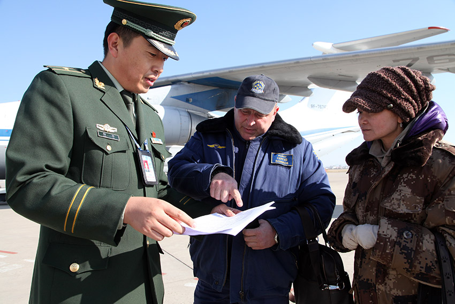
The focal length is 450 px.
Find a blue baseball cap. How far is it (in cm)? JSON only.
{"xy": [257, 94], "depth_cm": 155.1}
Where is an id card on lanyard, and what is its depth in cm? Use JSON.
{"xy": [145, 162], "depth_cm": 121.7}
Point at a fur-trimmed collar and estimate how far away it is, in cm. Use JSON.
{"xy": [272, 131], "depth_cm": 156.1}
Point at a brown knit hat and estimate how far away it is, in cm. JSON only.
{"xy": [392, 92], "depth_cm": 132.7}
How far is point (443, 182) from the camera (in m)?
1.223
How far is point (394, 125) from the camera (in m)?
1.364
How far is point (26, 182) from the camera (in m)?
1.001
